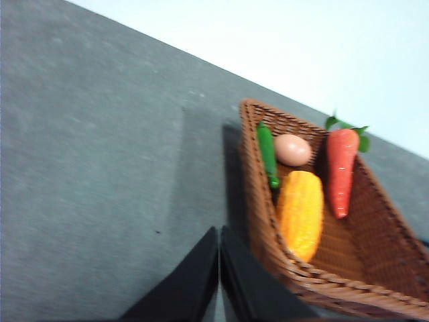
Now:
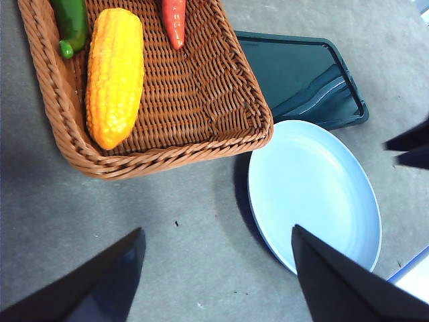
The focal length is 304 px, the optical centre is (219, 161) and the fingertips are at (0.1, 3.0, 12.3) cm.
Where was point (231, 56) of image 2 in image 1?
[397, 231]
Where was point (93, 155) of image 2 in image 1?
[292, 254]
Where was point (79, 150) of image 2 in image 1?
[280, 247]
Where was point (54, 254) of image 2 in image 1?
out of view
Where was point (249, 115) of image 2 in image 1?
[424, 287]
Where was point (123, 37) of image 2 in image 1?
[312, 188]
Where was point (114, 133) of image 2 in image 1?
[301, 251]
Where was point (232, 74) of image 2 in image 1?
[400, 246]
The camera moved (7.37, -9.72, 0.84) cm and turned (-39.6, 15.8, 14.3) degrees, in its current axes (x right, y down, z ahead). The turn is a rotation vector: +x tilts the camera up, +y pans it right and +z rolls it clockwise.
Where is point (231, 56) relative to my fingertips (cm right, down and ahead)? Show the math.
Same point in image 1: (397, 231)
Lens distortion: small
Without the rotation = (397, 231) rotated by (39.6, -15.8, -14.3) degrees = (295, -25)
Shift in y = -25 - 56 = -81 px
Pixels from centre = -25 - 161 = -186 px
Depth = (focal length * move down - pixels from centre * move ahead) / shift = (304 * (-9.72) - (-186) * 0.84) / (-81) = (-2954.88 - (-156.24)) / (-81) = -2798.64 / (-81) = 34.6 cm
Right of the camera = (x - centre x) * depth / focal length = (231 - 219) * 34.6 / 304 = 1.4 cm
Down from the camera = (y - centre y) * depth / focal length = (56 - 161) * 34.6 / 304 = -12.0 cm
Offset = (right, down, depth) - fingertips = (1.4, -12.0, 34.6) - (0.1, 3.0, 12.3) = (1.3, -15.0, 22.3) cm
Would the fingertips close on that exact spot? no
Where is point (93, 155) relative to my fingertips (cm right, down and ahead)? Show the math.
Same point in image 1: (292, 254)
Lens distortion: small
Without the rotation = (292, 254) rotated by (39.6, -15.8, -14.3) degrees = (199, 25)
Shift in y = 25 - 155 = -130 px
Pixels from centre = 25 - 161 = -136 px
Depth = (focal length * move down - pixels from centre * move ahead) / shift = (304 * (-9.72) - (-136) * 0.84) / (-130) = (-2954.88 - (-114.24)) / (-130) = -2840.64 / (-130) = 21.9 cm
Right of the camera = (x - centre x) * depth / focal length = (93 - 219) * 21.9 / 304 = -9.1 cm
Down from the camera = (y - centre y) * depth / focal length = (155 - 161) * 21.9 / 304 = -0.4 cm
Offset = (right, down, depth) - fingertips = (-9.1, -0.4, 21.9) - (0.1, 3.0, 12.3) = (-9.2, -3.4, 9.6) cm
Would the fingertips close on that exact spot? no
